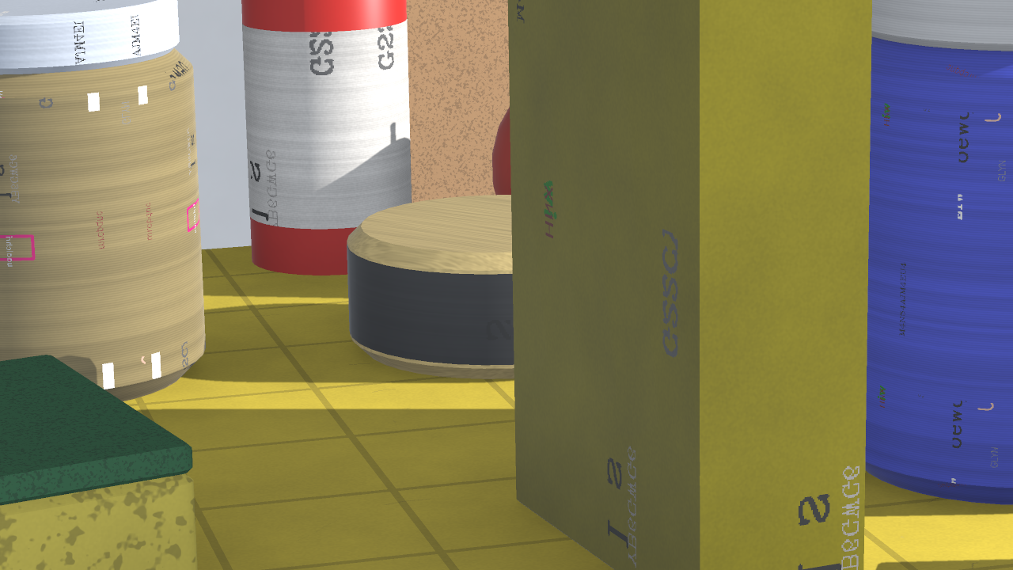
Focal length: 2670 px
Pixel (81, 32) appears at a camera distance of 676 mm.
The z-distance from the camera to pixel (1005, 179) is 585 mm.
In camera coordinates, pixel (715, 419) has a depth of 524 mm.
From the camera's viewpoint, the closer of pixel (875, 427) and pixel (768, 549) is pixel (768, 549).
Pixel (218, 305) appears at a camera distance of 807 mm.
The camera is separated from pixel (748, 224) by 517 mm.
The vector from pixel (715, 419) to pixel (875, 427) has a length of 104 mm.
